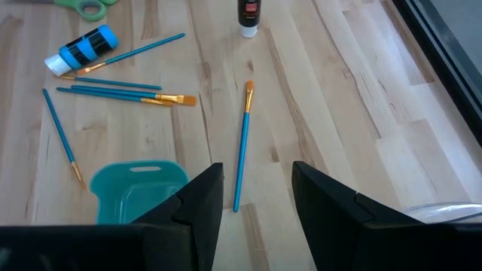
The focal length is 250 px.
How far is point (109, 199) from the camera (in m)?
0.274
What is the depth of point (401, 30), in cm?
40.4
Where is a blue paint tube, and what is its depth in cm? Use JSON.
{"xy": [80, 51], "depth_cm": 34.9}
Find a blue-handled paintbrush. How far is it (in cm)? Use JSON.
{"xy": [250, 85], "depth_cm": 36.0}
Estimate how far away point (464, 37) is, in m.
0.404
